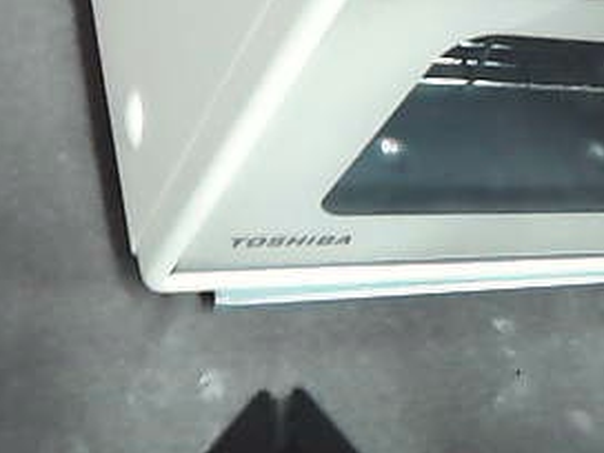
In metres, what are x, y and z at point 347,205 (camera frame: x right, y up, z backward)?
(0.014, 0.006, -0.299)

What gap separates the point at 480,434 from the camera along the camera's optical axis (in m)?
0.372

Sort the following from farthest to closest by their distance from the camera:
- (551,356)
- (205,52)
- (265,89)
(551,356) > (205,52) > (265,89)

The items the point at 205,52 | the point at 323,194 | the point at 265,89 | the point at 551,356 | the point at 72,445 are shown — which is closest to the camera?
the point at 265,89

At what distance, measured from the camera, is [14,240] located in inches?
13.32

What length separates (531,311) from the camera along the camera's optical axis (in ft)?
1.346

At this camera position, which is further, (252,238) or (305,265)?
(305,265)

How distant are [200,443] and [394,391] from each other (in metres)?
0.076

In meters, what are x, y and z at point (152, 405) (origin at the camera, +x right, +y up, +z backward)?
(-0.048, -0.058, -0.329)

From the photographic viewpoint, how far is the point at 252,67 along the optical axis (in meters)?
0.226

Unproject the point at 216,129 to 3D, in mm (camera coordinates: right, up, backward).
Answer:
(-21, 24, -247)

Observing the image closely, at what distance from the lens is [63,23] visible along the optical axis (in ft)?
1.284

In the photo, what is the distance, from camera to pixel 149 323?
343 mm

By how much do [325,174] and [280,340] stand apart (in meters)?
0.105

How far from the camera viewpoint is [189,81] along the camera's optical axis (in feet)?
0.864

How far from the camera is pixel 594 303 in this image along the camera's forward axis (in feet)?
1.397

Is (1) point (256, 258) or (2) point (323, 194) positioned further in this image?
(1) point (256, 258)

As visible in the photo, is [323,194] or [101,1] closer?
[323,194]

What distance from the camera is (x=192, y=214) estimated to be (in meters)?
0.275

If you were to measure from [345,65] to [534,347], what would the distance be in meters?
0.213

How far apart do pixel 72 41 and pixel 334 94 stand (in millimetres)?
189

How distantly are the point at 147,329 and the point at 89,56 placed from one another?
0.380ft

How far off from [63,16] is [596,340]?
0.822 ft
